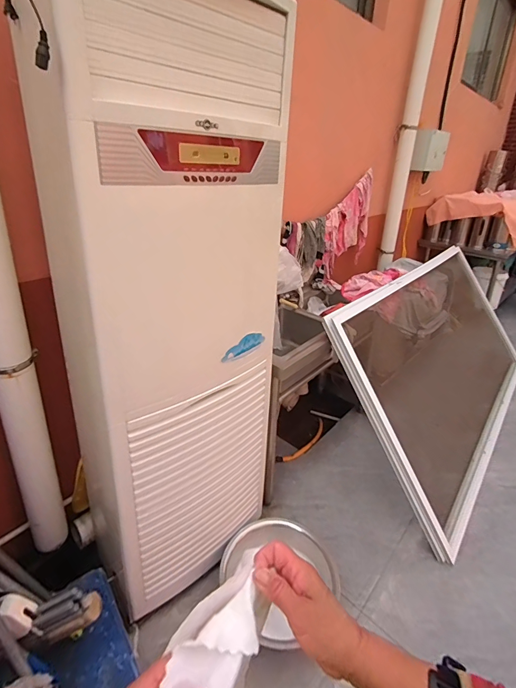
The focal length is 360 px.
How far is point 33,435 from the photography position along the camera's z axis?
1186 mm

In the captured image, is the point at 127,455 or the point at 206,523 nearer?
the point at 127,455

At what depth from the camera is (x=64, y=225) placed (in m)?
0.939

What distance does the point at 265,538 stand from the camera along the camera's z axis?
1522 millimetres

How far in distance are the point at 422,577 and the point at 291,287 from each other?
1302 millimetres

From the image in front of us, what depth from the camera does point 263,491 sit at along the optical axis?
166.7cm

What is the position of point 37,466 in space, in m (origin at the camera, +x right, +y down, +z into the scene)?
(-0.734, 0.397, 1.242)

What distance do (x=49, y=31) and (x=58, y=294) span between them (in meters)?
0.676

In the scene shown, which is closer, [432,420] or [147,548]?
[147,548]

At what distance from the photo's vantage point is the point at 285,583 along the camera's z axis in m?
0.416

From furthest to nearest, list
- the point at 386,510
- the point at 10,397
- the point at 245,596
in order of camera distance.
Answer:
the point at 386,510
the point at 10,397
the point at 245,596

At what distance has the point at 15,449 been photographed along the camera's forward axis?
3.855 ft

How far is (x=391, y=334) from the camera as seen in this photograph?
2374mm

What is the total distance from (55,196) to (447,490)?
87.19 inches

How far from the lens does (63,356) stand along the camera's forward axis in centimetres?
114.1

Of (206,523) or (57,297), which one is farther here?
(206,523)

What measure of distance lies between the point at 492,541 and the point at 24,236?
2.240 m

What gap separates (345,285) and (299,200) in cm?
74.1

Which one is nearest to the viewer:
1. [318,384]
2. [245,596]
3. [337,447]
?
[245,596]

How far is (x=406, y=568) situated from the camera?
5.360ft

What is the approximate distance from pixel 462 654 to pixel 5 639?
142.2cm

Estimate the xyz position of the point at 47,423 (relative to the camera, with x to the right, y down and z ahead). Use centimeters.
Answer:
(-69.0, 24.9, 120.3)

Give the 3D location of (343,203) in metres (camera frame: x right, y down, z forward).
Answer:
(0.591, -0.980, 2.338)
